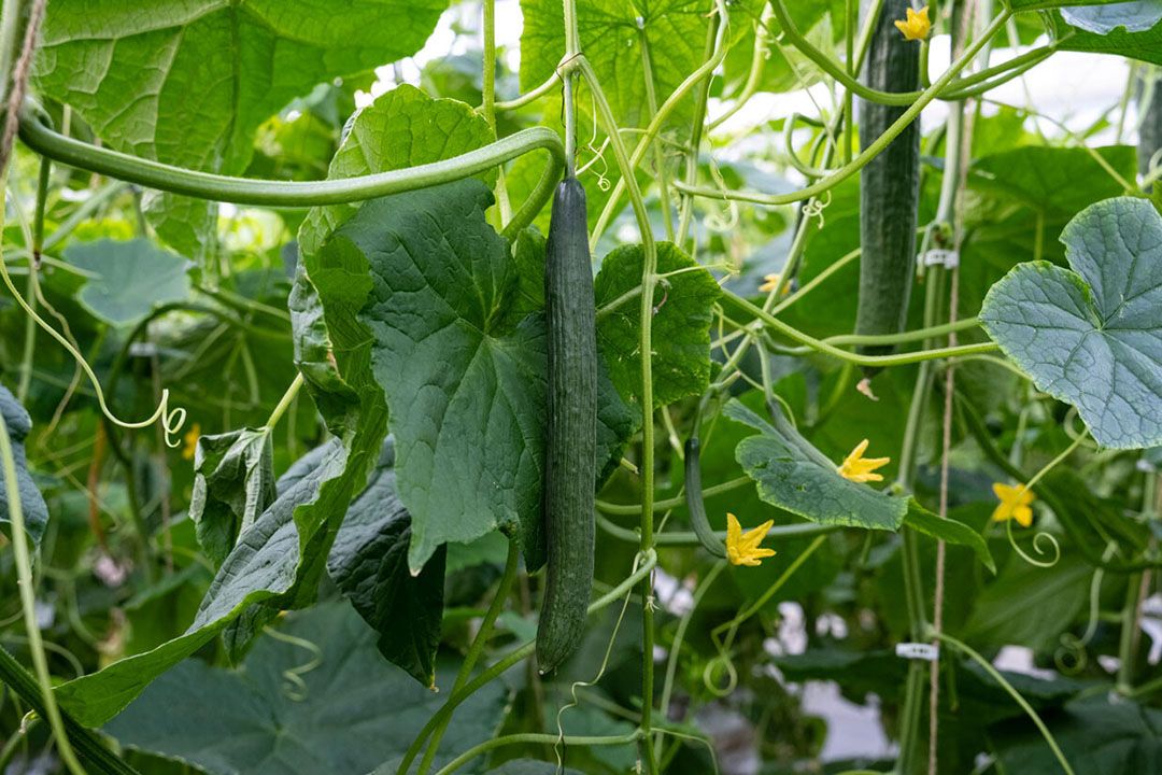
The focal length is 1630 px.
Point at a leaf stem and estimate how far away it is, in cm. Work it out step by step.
Pixel: (872, 148)
Edges: (693, 194), (1011, 13)
Apparent size = √((1011 − 693)² + (194 − 13)²) = 366 px
Real size ≈ 27.4 cm
Depth = focal length × real size ÷ apparent size = 1630 × 27.4 ÷ 366 = 122.0 cm
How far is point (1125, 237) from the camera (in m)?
1.219
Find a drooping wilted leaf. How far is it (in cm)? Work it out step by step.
Pixel: (390, 575)
Edges: (385, 442), (424, 685)
Apparent size = √((424 − 385)² + (685 − 442)²) = 246 px
Real size ≈ 17.8 cm
Depth = focal length × real size ÷ apparent size = 1630 × 17.8 ÷ 246 = 117.9 cm
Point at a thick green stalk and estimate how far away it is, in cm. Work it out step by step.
Pixel: (308, 188)
Edges: (19, 137), (560, 179)
Apparent size = √((560 − 19)² + (179 − 137)²) = 543 px
Real size ≈ 30.9 cm
Depth = focal length × real size ÷ apparent size = 1630 × 30.9 ÷ 543 = 92.8 cm
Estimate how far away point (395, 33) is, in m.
1.438
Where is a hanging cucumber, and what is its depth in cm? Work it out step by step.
Pixel: (568, 432)
Edges: (562, 661), (571, 180)
Apparent size = √((571 − 562)² + (661 − 180)²) = 481 px
Real size ≈ 30.1 cm
Depth = focal length × real size ÷ apparent size = 1630 × 30.1 ÷ 481 = 102.0 cm
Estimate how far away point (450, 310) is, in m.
1.049
